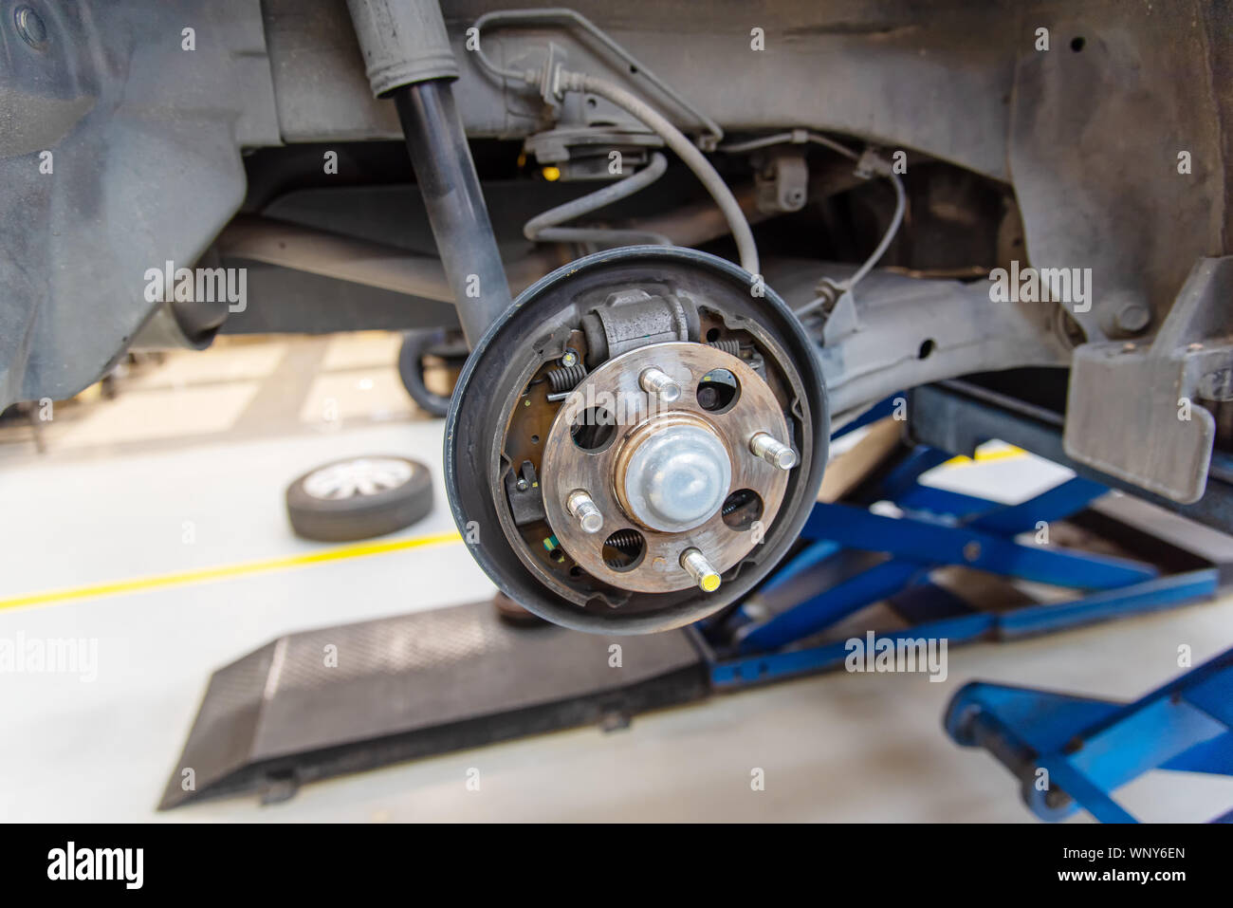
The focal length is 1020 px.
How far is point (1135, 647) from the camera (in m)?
1.893
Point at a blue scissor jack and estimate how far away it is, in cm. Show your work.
Location: (908, 564)
Edge pixels: (704, 627), (1215, 567)
Size in the image = sqrt((1215 - 704)^2 + (627 - 567)^2) = 515 px
Real size: about 95.0 cm
Distance from the camera = focal length * real size / size in the image = 1020 * 95.0 / 515 = 188.2 cm
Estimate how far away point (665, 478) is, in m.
0.965
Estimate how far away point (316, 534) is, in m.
2.411
